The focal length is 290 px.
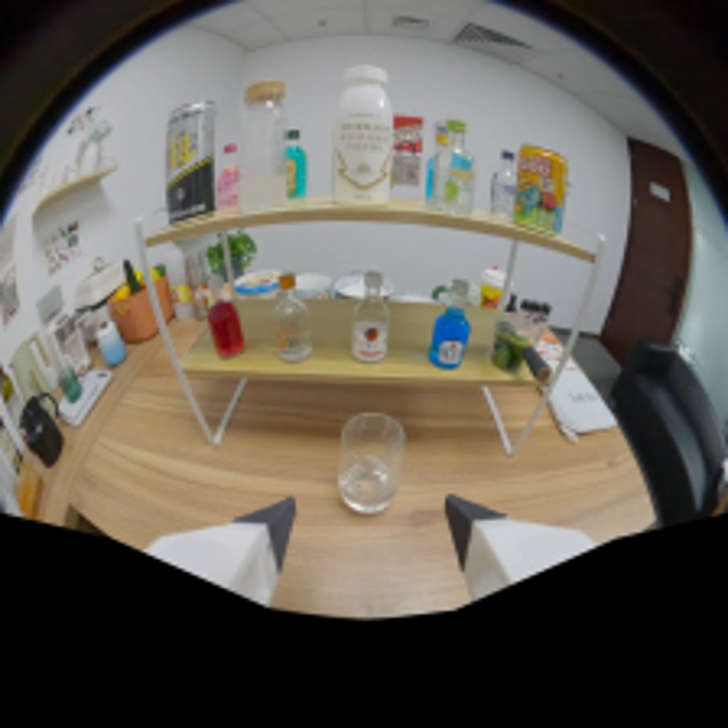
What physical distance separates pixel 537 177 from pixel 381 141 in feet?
0.483

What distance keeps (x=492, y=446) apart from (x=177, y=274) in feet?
2.824

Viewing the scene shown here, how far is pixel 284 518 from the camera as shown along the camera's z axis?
0.355 ft

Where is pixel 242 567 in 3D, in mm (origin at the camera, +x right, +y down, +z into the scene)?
(-36, 59, 62)

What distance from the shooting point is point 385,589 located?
0.245 meters

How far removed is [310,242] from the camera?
76.38 inches

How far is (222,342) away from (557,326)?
9.333ft

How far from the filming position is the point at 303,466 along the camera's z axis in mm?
383

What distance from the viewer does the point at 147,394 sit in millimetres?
472

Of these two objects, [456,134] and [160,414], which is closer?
[456,134]

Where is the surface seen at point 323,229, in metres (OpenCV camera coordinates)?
(-0.295, -0.993, 1.878)

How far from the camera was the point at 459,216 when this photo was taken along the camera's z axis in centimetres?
20.1

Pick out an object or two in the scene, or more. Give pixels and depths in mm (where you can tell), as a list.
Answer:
- wooden table (196, 472): 352 mm
- glass (372, 463)

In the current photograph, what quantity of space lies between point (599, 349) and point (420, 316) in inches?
111.33

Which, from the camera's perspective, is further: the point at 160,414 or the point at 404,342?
the point at 160,414

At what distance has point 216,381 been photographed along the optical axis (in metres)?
0.518

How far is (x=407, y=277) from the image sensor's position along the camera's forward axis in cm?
209.6

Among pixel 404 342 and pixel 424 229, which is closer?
pixel 404 342
